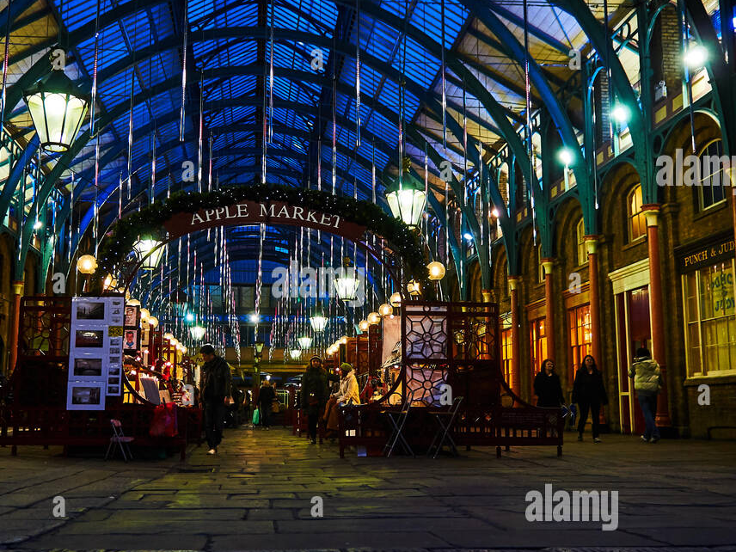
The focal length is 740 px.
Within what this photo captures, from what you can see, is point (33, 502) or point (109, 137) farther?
point (109, 137)

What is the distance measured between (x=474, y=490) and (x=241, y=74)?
1992cm

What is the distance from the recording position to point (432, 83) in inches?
868

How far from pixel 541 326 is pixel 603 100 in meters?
6.60

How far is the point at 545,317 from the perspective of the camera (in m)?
20.8

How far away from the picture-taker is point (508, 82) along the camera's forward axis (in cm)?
2036

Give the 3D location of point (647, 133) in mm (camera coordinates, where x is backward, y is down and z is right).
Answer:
(-15318, -2796, 5526)

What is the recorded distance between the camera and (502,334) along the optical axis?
24.1 meters

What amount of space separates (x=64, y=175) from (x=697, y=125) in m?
21.5

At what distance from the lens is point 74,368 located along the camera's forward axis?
8.83 m

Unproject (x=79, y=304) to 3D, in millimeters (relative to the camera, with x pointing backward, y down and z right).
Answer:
(-8983, 357, -3594)

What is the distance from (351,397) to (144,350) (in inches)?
156

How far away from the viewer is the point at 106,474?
22.2 feet

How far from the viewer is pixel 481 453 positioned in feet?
34.2

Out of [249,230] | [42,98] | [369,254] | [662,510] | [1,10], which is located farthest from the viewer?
[249,230]

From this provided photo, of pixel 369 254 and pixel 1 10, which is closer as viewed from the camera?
pixel 369 254

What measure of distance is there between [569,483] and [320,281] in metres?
38.5

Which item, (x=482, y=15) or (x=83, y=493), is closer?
(x=83, y=493)

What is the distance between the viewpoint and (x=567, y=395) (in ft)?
63.2

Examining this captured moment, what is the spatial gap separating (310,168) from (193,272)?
9.17m

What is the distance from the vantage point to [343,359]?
2114cm

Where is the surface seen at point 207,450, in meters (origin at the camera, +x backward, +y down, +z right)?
(-11.06, 2.69, -2.46)

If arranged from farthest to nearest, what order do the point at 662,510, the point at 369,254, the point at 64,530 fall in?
1. the point at 369,254
2. the point at 662,510
3. the point at 64,530
